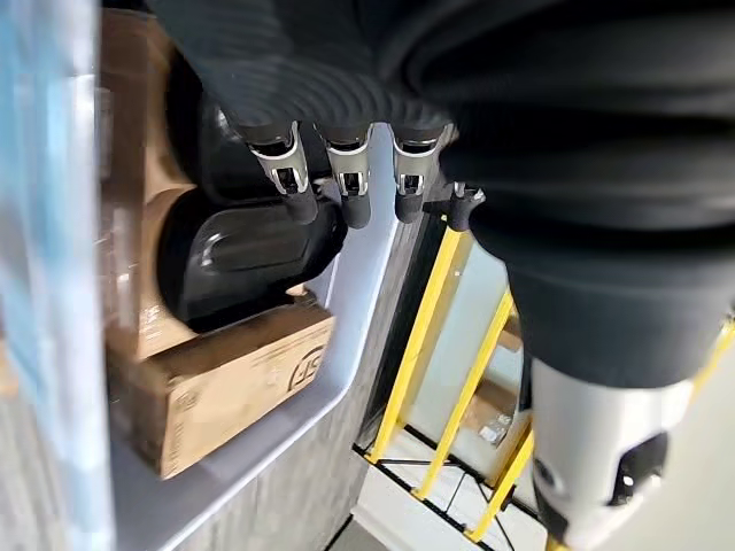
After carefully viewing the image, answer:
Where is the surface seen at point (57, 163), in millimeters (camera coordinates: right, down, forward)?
(-144, -60, 163)

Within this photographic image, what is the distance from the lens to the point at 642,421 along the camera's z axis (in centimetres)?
6.3

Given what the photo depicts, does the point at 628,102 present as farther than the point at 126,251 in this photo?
No

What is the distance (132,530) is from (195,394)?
0.146 metres

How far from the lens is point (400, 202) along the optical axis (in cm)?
17.7

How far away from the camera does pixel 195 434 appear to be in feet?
1.262

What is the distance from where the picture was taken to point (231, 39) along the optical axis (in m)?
0.067

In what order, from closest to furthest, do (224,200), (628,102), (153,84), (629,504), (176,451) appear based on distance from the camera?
(628,102), (629,504), (153,84), (224,200), (176,451)

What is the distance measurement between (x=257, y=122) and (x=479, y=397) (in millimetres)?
1448

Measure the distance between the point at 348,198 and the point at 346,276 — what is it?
35.6 centimetres

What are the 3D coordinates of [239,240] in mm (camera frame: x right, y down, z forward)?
(-132, -54, 348)

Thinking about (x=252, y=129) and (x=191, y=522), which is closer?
(x=252, y=129)

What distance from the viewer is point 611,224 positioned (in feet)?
0.169

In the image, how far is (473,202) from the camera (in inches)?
5.83

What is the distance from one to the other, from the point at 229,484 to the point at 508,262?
47.6 centimetres

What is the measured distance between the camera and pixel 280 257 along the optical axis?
416 mm

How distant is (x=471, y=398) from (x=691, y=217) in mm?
1466

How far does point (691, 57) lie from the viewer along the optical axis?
0.039 metres

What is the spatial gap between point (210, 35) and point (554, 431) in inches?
3.97

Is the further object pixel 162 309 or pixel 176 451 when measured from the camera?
pixel 176 451

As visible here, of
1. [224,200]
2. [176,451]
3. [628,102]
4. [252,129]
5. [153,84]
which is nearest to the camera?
[628,102]

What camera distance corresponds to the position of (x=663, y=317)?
5.2 centimetres

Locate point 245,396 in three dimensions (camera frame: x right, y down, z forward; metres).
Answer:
(-0.158, 0.122, 0.437)
